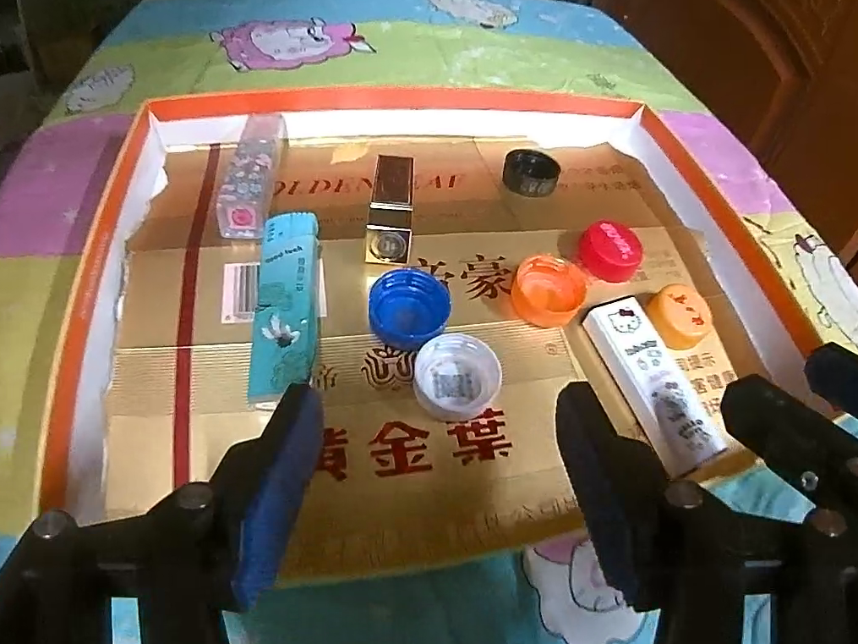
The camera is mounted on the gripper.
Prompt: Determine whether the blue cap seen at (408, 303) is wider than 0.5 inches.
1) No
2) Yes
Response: 2

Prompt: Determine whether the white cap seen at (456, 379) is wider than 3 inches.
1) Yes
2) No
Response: 2

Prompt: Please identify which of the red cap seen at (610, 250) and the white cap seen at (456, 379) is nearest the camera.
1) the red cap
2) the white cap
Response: 2

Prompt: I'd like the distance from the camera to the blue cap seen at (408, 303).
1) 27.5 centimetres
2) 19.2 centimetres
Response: 2

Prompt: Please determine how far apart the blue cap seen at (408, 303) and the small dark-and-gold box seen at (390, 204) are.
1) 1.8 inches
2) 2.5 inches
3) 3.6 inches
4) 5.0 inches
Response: 1

